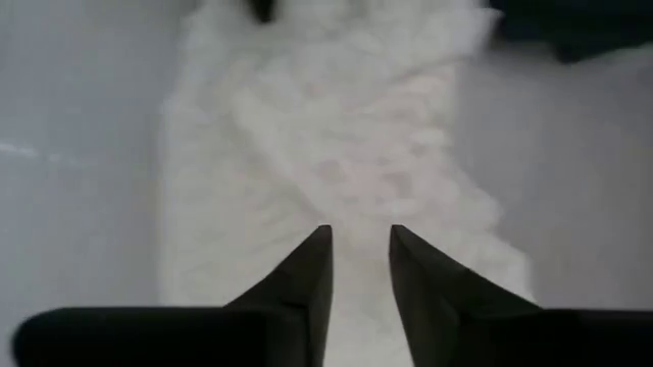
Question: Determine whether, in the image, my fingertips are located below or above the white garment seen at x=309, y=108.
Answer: In the image, the fingertips are below the white garment seen at x=309, y=108.

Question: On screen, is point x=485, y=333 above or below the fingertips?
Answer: Point x=485, y=333 appears below the fingertips in the photo.

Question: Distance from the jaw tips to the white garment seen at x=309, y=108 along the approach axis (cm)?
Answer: 14.1 centimetres in the pointing direction.

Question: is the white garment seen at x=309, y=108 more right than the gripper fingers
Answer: nope

